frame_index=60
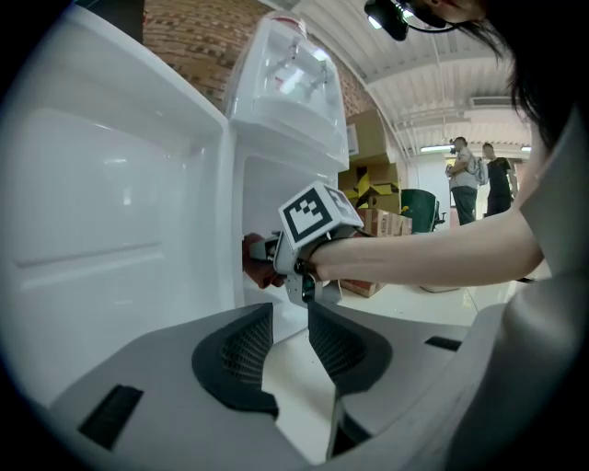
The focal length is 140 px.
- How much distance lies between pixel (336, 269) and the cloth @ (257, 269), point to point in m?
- The distance separating pixel (336, 269) and the cloth @ (257, 269) is roughly 0.13 meters.
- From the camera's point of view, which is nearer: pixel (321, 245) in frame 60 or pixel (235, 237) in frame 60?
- Of the two, pixel (321, 245) in frame 60 and pixel (235, 237) in frame 60, the one nearest the camera is pixel (321, 245) in frame 60.
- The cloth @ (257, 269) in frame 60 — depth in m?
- Relative to the camera, the cloth @ (257, 269) in frame 60 sits at a depth of 0.23 meters.
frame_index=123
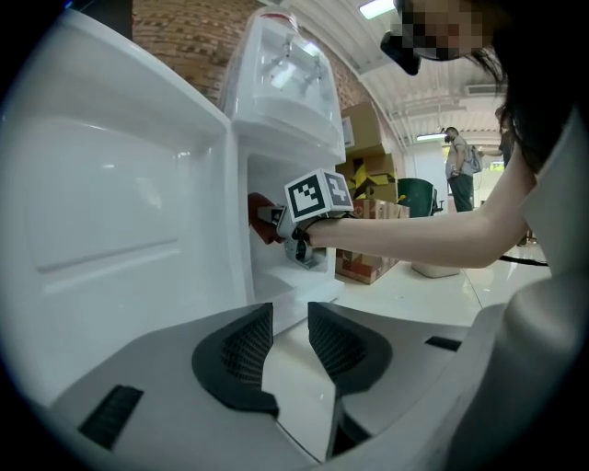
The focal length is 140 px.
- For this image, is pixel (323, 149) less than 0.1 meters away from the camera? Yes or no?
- no
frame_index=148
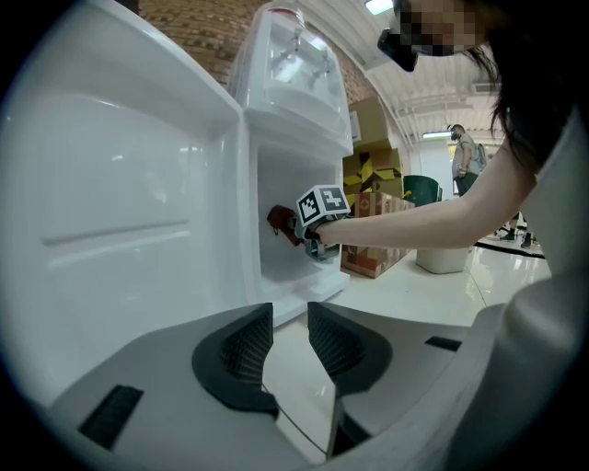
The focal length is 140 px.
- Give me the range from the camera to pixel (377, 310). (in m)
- The estimated depth of pixel (377, 310) from the camera is 0.31 meters.
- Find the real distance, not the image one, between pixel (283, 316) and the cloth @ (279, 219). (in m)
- Between pixel (283, 316) and the cloth @ (279, 219), the distance is 0.26 meters.
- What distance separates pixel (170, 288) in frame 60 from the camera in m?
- Pixel (170, 288) in frame 60 sits 0.12 meters from the camera.
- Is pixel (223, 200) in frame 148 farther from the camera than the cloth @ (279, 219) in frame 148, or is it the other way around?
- Depth comparison of pixel (223, 200) in frame 148 and the cloth @ (279, 219) in frame 148: the farther is the cloth @ (279, 219) in frame 148.
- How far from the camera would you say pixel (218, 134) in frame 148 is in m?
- Along the camera's viewing axis, pixel (218, 134) in frame 148 is 0.15 meters out.
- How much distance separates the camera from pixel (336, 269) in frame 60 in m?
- Seen from the camera, pixel (336, 269) in frame 60 lies at a depth of 0.16 meters.
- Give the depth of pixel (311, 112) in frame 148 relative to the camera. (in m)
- Pixel (311, 112) in frame 148 has a depth from the camera of 0.21 meters.
